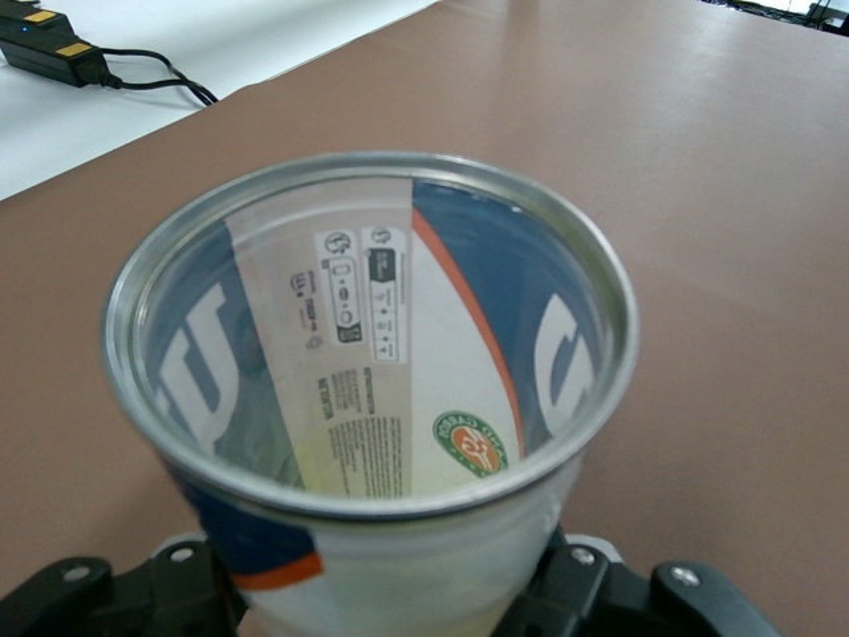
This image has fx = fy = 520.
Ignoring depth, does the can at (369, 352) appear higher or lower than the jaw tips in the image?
higher

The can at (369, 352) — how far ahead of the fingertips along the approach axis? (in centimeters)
0.6

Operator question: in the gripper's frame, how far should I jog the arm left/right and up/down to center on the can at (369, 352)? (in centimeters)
0.9 to the left / 5.3 up

